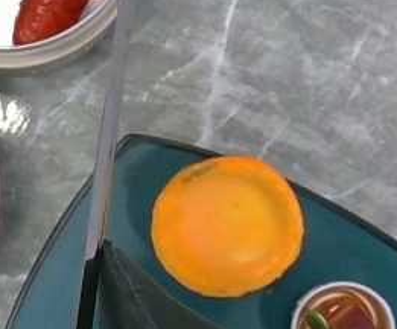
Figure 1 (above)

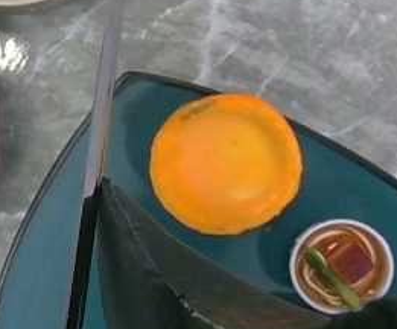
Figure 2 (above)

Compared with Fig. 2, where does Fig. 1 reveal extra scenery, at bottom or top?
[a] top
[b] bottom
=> a
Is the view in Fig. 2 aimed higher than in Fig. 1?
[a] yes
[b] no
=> b
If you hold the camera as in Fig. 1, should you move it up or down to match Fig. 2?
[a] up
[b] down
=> b
